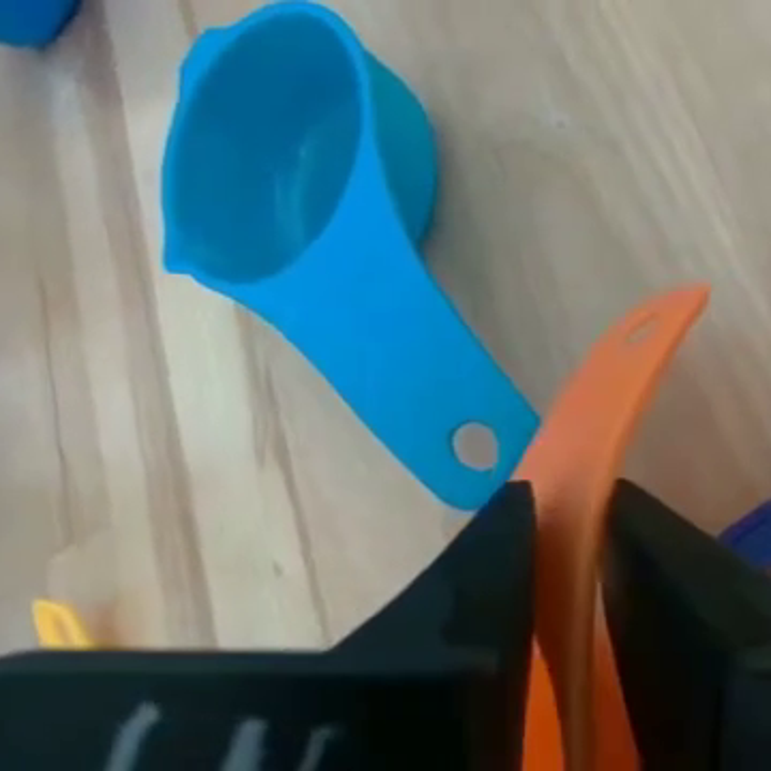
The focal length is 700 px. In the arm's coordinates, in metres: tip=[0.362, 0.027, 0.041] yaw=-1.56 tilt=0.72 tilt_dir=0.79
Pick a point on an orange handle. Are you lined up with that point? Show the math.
Orange handle: at (581, 739)
Where the gripper would land if it went straight down: (654, 501)
Error right in the image ≈ 0.014 m (measured in the arm's xy plane; from this camera angle, the point appears left of the landing spot)
Error up in the image ≈ -0.025 m
Image right, in the arm's axes = (cos(yaw), sin(yaw)) = (cos(-1.56), sin(-1.56)) = (0.011, -1.000)
Image up, in the arm's axes = (-sin(yaw), cos(yaw)) = (1.000, 0.011)
Move = error right × image right + error up × image up = 0.014 × (0.011, -1.000) + (-0.025) × (1.000, 0.011) = (-0.025, -0.014) m
Goal = tip + move = (0.362, 0.027) + (-0.025, -0.014) = (0.337, 0.013) m
Length of the move = √((-0.025)² + (-0.014)²) = 0.029 m
Lined up (within 0.02 m)? 0.029 ≥ 0.02, so no
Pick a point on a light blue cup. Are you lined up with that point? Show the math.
Light blue cup: at (300, 150)
Where the gripper would land if it went straight down: (654, 501)
Error right in the image ≈ -0.098 m
Error up in the image ≈ 0.100 m
Image right, in the arm's axes = (cos(yaw), sin(yaw)) = (cos(-1.56), sin(-1.56)) = (0.011, -1.000)
Image up, in the arm's axes = (-sin(yaw), cos(yaw)) = (1.000, 0.011)
Move = error right × image right + error up × image up = -0.098 × (0.011, -1.000) + 0.100 × (1.000, 0.011) = (0.099, 0.099) m
Goal = tip + move = (0.362, 0.027) + (0.099, 0.099) = (0.461, 0.126) m
Length of the move = √(0.099² + 0.099²) = 0.140 m
Lined up (within 0.02 m)? 0.140 ≥ 0.02, so no
